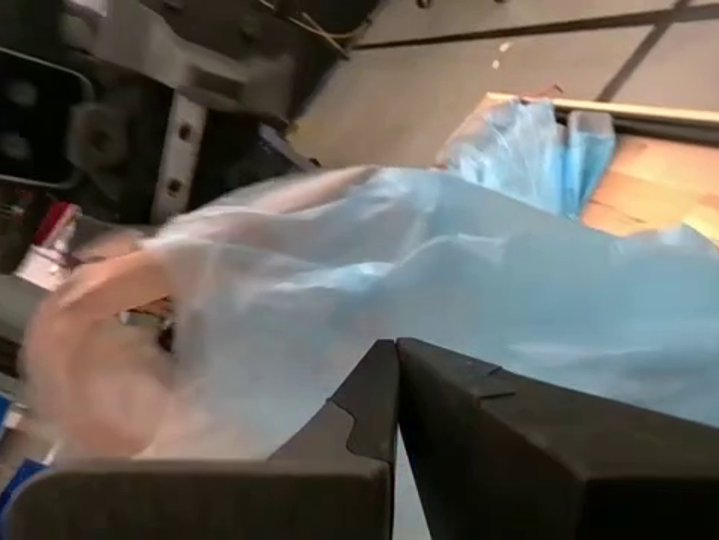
<question>How much distance lies between point 590,87 and point 472,518, point to point, in feet? Reply in plain English.</question>
<answer>About 7.2 feet.</answer>
<question>Determine the distance from point 644,63 to point 498,380. Give it in feet. Reply in plain English.</question>
<answer>About 7.0 feet, straight-line.</answer>
<question>What depth does the camera see point 644,63 at, in feet? Reply in plain English.</question>
<answer>Looks like 5.8 feet.</answer>
<question>How far is point 472,518 from me, looking through this camera, in feet? Reply in plain English.</question>
<answer>0.2 feet or so.</answer>
<question>Is it point 417,39 or point 525,77 that's farther from the camera? Reply in plain English.</question>
<answer>Point 417,39 is further away.</answer>
<question>State how much farther from the camera point 42,48 is than point 498,380. Give it in feet. Reply in plain English.</question>
<answer>Approximately 0.3 feet.</answer>
